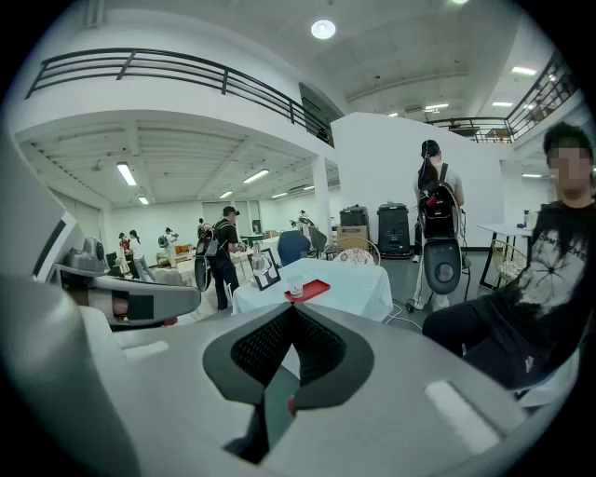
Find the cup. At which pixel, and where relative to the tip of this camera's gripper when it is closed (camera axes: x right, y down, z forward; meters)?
(294,291), offset (0.001, 0.186, 0.467)

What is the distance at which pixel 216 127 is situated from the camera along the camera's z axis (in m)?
1.451

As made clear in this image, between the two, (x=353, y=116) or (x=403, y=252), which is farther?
(x=353, y=116)

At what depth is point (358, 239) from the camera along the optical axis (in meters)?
2.554

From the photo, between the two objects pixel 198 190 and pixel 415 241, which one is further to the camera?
pixel 198 190

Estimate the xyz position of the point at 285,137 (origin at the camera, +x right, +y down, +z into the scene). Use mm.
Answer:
(-184, -1672, 2137)

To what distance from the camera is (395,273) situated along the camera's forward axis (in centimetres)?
192.8

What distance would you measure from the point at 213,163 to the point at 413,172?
14.694 ft

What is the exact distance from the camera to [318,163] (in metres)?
2.931

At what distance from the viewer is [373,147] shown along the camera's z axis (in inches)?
105.79

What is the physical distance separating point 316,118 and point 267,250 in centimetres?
393.3

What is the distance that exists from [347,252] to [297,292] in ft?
2.915

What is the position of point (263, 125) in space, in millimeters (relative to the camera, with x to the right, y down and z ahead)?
(-503, -1667, 1802)

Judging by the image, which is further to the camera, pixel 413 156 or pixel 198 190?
pixel 198 190

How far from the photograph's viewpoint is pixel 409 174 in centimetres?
231.9

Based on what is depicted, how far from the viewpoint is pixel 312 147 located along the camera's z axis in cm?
270.4

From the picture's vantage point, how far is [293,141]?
2288 mm

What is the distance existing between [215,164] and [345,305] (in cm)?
385.2
